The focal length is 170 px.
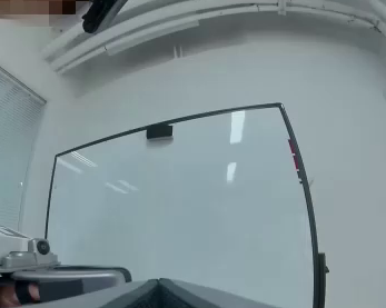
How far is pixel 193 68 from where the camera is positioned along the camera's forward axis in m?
1.404

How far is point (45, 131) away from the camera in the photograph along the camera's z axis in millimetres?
1106

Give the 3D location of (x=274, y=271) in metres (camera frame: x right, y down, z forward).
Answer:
(0.278, 0.352, 0.439)

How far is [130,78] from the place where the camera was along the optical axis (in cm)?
150.9

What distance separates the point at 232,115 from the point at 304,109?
69.9 centimetres

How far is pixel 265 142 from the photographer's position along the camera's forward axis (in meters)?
0.643

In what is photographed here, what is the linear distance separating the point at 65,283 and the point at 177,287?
0.304 ft

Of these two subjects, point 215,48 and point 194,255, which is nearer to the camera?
point 194,255

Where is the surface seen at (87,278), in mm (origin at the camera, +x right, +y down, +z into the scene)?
(-79, 93, 88)

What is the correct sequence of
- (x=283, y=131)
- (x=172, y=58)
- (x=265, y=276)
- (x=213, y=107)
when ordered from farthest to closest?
(x=172, y=58), (x=213, y=107), (x=283, y=131), (x=265, y=276)

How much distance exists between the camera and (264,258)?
1.518 feet

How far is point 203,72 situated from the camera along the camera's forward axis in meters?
1.359

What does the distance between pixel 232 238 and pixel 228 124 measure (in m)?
0.436

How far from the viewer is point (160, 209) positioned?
58.3cm

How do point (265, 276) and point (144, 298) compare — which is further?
point (265, 276)

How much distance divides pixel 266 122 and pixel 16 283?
796mm

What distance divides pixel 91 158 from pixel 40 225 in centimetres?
72.3

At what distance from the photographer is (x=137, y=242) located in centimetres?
53.7

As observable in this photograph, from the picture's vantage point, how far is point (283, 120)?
676 millimetres

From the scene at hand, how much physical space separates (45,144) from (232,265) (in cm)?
154.2

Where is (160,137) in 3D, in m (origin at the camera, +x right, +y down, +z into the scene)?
(-0.131, -0.071, 0.696)

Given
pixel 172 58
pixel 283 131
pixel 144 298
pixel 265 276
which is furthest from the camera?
pixel 172 58

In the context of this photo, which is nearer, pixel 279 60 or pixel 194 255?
pixel 194 255
